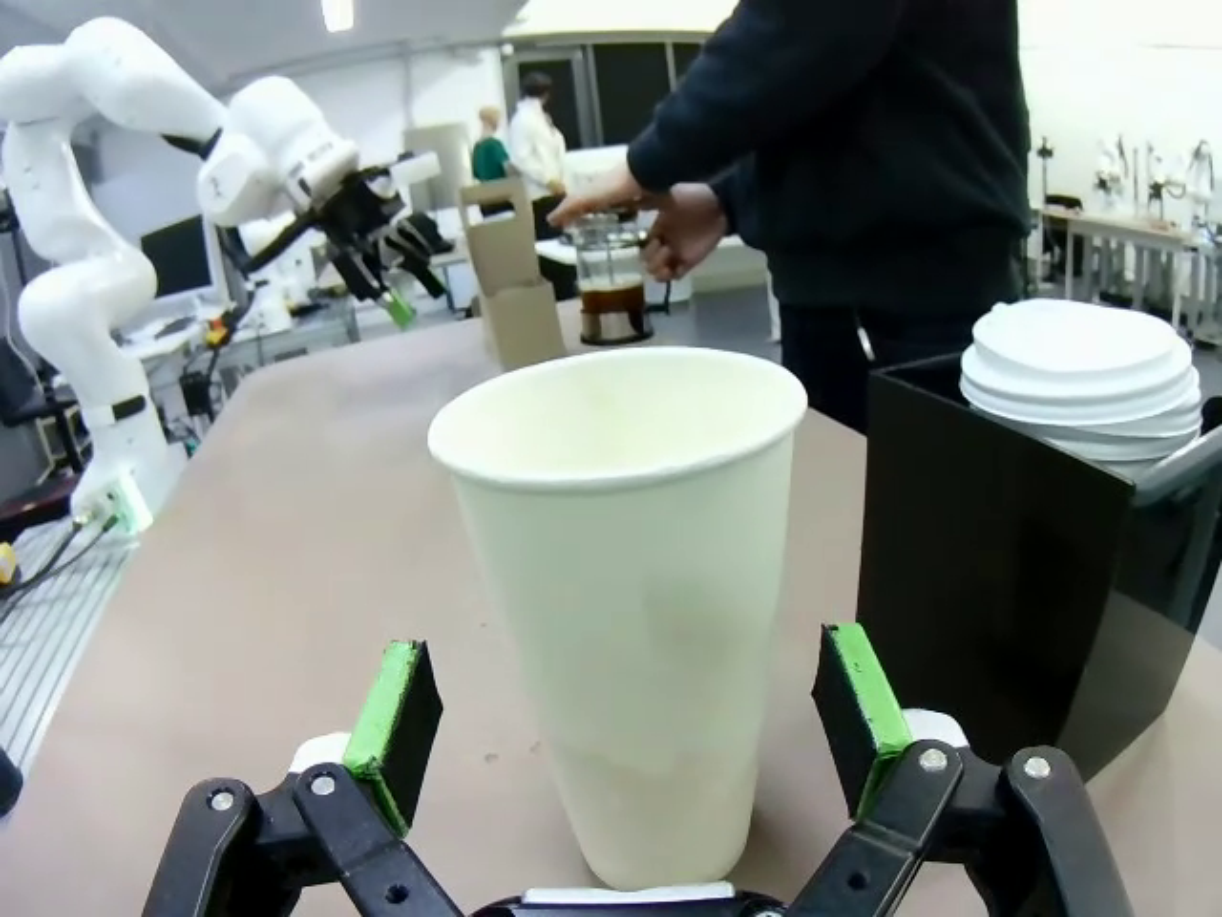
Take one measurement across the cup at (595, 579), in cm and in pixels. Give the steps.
True size ≈ 13.7 cm
Edge pixels: (565, 807), (627, 351)
Apparent size = √((627 − 565)² + (807 − 351)²) = 460 px
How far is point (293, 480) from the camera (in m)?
0.588
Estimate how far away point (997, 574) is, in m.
0.193
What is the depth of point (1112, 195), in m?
3.566
